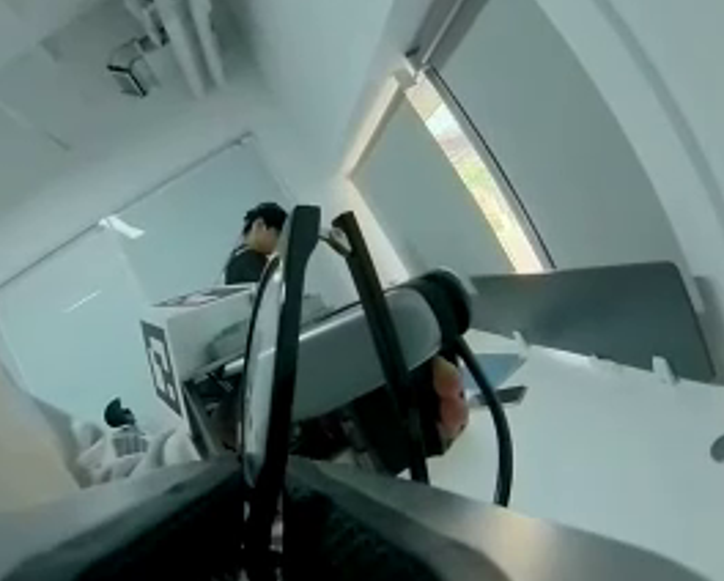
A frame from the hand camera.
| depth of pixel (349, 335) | 0.139 meters |
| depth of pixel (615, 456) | 0.668 meters |
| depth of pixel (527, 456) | 0.805 meters |
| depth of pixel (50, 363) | 2.061 meters |
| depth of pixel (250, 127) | 2.435 meters |
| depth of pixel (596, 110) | 0.905 meters |
